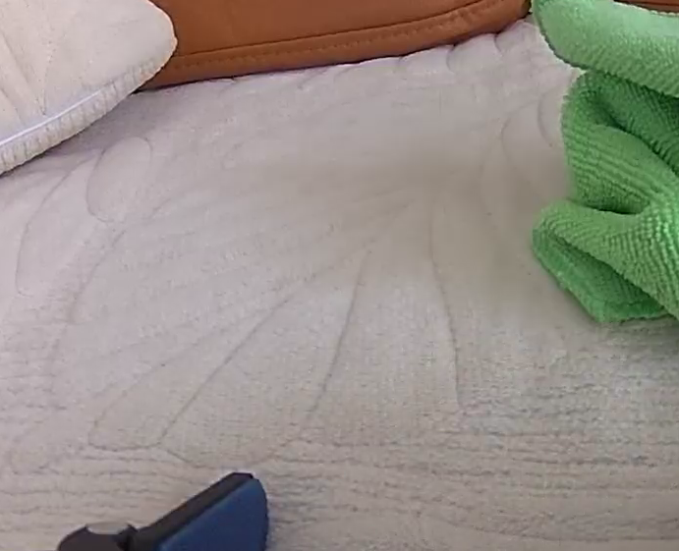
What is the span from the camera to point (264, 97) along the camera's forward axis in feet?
1.108

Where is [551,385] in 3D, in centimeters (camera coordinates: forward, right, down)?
(16.2, 4.8, 2.5)

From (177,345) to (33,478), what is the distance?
54mm

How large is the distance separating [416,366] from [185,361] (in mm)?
62

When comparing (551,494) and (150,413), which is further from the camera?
(150,413)

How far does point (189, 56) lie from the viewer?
14.39 inches

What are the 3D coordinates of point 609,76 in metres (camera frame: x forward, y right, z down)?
(0.181, 0.070, -0.054)

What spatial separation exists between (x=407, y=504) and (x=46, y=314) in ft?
0.460

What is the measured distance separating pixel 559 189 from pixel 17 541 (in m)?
0.187

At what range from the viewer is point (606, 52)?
17.4cm

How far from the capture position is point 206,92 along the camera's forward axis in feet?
1.192

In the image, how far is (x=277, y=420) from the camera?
16.8cm

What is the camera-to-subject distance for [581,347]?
0.170m

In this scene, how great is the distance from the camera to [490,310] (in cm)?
18.6

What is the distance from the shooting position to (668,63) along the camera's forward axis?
0.515 ft

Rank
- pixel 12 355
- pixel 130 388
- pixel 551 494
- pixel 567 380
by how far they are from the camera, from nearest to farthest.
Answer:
1. pixel 551 494
2. pixel 567 380
3. pixel 130 388
4. pixel 12 355

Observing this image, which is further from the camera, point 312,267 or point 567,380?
point 312,267
